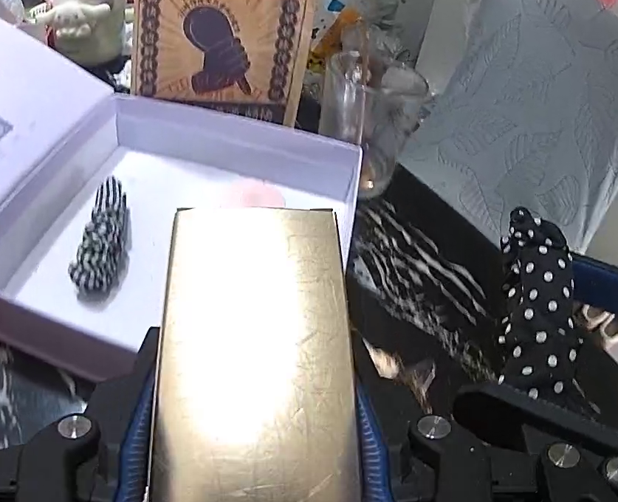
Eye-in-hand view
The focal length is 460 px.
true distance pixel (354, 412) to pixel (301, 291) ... 3.1 centimeters
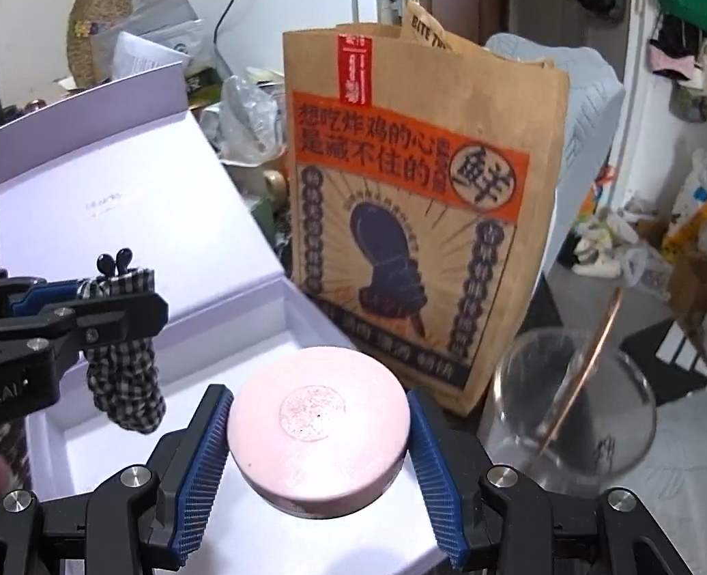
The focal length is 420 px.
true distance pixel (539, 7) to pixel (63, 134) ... 318.8 centimeters
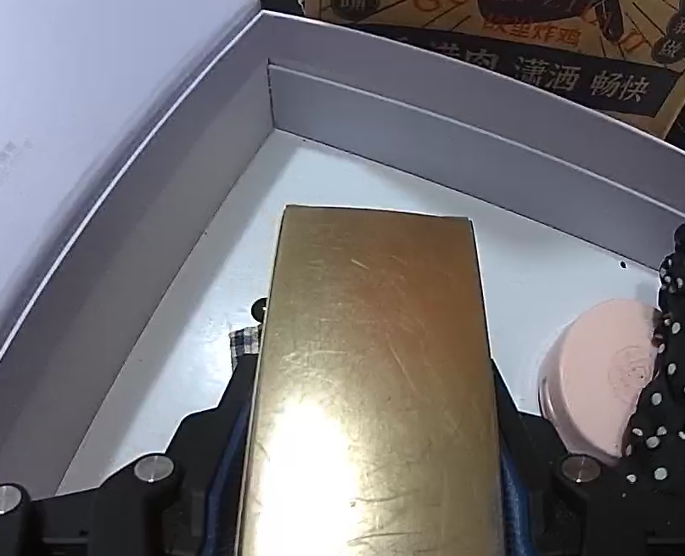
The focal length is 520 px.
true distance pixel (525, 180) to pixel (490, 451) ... 10.4 centimeters
